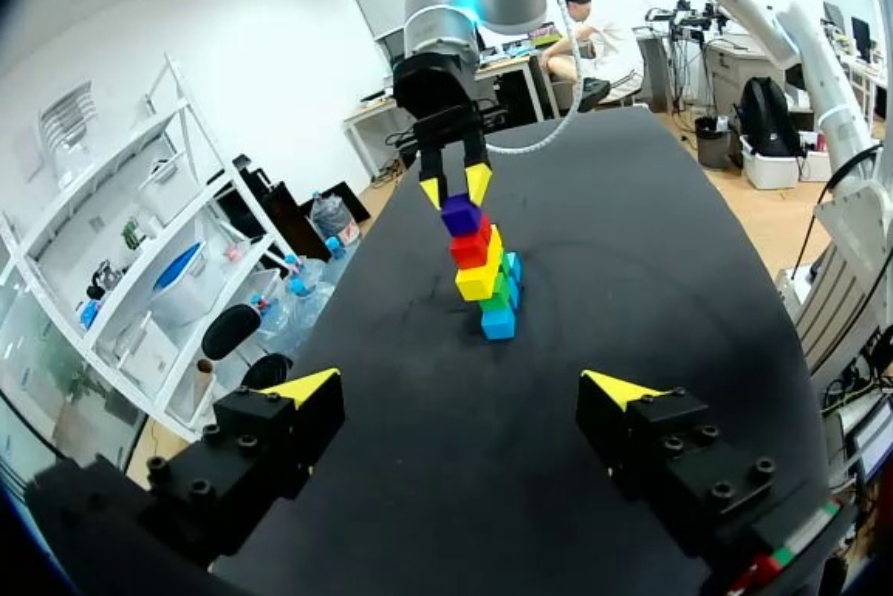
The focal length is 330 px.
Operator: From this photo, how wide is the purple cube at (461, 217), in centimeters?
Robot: 3.7 cm
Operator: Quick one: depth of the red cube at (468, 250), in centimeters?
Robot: 32.6 cm
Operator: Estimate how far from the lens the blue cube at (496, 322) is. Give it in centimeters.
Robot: 35.2 cm
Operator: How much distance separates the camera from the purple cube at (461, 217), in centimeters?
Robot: 31.6 cm
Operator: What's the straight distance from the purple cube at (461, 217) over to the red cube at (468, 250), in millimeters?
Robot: 34 mm
